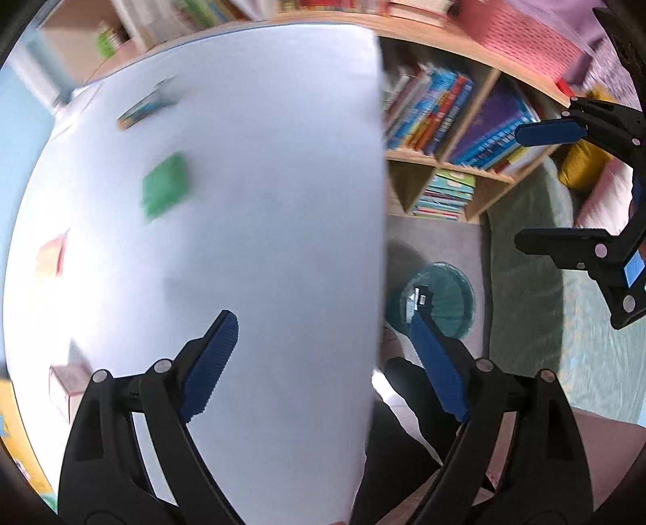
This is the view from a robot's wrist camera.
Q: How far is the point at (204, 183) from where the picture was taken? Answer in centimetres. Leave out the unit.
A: 16.9
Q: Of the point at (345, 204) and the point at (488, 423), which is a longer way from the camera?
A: point at (345, 204)
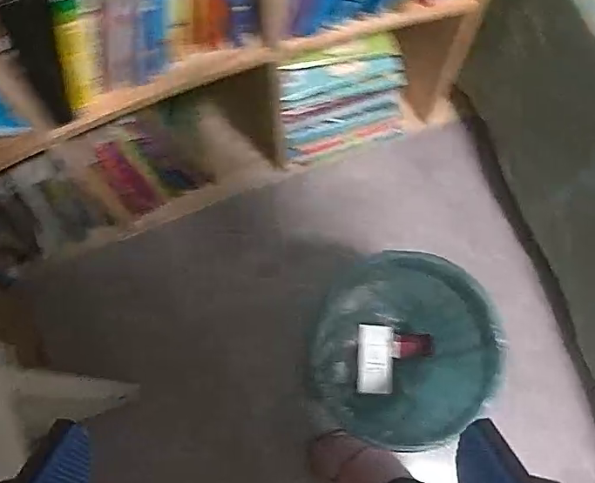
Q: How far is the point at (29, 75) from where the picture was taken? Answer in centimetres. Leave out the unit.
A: 48.5
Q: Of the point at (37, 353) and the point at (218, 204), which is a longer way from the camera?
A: point at (218, 204)
